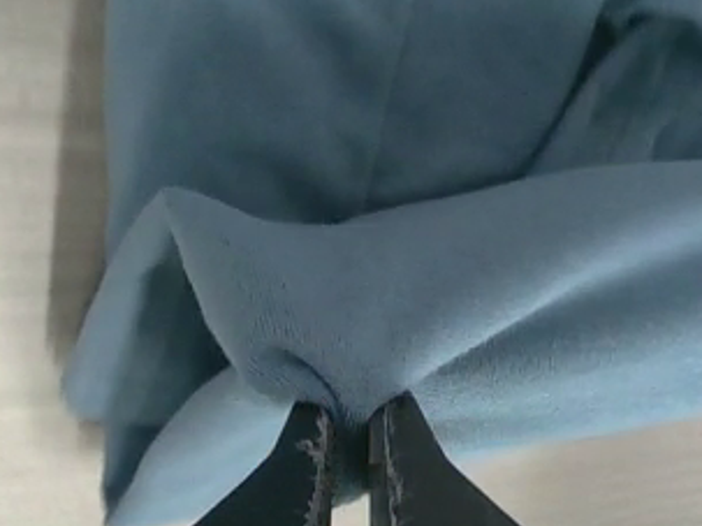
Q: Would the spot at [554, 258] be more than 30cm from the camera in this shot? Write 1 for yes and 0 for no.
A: 0
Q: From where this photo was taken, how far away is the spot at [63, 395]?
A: Its depth is about 27.7cm.
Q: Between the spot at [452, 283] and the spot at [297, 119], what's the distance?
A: The distance is about 11.0cm.
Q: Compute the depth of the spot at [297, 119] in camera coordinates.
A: About 25.5cm.
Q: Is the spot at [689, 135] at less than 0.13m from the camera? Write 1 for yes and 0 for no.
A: 0
